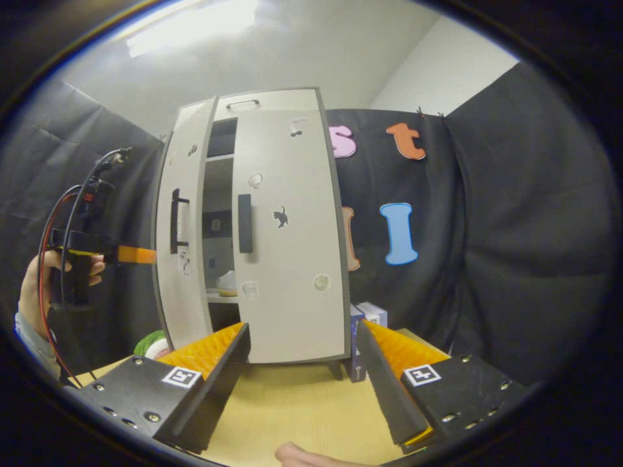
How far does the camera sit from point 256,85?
1792 millimetres

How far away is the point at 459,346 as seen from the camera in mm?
782

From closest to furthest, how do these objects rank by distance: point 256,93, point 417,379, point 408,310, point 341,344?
point 417,379 → point 341,344 → point 256,93 → point 408,310

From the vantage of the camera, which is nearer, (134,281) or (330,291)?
(330,291)

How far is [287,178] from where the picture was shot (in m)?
0.505

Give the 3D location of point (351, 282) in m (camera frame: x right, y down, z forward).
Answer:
(0.178, 0.245, 0.883)

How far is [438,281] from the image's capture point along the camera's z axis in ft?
2.911

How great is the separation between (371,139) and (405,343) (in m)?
1.130

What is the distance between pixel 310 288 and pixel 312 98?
0.687 m

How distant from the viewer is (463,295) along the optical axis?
0.872m

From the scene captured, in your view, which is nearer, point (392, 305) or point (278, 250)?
point (278, 250)

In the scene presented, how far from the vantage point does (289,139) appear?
0.527 metres

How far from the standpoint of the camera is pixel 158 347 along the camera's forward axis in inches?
15.23

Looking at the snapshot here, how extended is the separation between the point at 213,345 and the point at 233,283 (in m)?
0.426

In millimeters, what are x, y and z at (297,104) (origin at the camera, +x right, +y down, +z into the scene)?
(-41, -495, 577)

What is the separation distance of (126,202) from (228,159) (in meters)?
0.557

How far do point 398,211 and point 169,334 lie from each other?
1045mm

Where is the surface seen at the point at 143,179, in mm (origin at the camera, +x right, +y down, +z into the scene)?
(-814, -309, 732)

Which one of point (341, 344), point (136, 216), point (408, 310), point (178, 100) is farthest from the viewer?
point (178, 100)

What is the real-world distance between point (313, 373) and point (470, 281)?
0.918 metres

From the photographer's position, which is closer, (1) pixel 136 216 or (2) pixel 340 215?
(2) pixel 340 215

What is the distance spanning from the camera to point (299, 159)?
51.7 centimetres

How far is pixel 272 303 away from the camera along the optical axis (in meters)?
0.456
